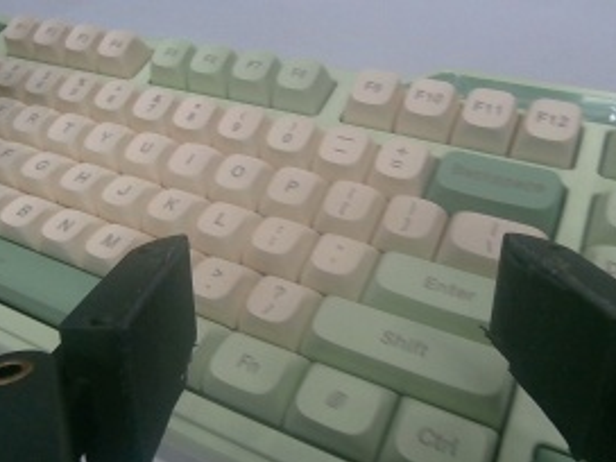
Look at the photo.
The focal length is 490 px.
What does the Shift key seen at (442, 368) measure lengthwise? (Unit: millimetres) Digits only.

48

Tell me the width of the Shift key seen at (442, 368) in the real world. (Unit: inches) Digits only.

0.7

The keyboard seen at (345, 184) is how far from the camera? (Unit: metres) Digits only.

0.148

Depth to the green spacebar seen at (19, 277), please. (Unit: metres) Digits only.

0.145

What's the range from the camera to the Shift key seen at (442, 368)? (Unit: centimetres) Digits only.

11.3

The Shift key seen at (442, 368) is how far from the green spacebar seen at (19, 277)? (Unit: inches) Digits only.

4.8

